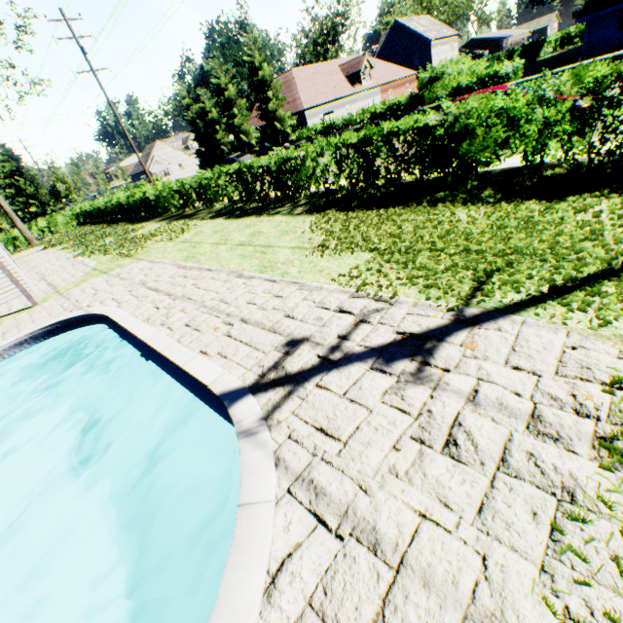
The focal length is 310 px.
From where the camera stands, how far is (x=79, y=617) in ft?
16.1

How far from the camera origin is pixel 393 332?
13.0 feet

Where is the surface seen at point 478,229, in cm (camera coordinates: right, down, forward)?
(299, -148, 559)

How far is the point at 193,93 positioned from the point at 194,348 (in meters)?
46.6

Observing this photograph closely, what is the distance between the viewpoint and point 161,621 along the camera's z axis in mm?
4602

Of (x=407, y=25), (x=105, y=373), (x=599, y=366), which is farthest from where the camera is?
(x=407, y=25)

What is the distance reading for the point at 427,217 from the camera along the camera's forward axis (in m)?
6.60

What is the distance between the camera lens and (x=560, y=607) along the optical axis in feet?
5.47

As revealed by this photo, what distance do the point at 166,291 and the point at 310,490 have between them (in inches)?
262

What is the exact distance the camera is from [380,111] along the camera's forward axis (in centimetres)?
2484

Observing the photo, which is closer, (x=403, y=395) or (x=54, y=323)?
(x=403, y=395)

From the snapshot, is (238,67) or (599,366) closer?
(599,366)

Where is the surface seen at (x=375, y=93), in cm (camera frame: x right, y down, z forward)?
(835, -2848, 4078)

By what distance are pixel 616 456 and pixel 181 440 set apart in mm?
7918

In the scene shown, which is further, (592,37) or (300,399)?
(592,37)

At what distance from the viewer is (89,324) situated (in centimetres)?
841

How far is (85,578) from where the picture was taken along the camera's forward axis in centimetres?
540

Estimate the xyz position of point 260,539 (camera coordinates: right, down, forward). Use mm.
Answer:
(-384, 1716, 2342)

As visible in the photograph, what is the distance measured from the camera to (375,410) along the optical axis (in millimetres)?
3057

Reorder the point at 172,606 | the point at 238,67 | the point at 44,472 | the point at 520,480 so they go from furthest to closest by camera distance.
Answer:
1. the point at 238,67
2. the point at 44,472
3. the point at 172,606
4. the point at 520,480

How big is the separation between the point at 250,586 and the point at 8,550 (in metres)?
7.59

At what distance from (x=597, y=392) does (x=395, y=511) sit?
76.1 inches

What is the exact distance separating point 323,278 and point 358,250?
1.17 m
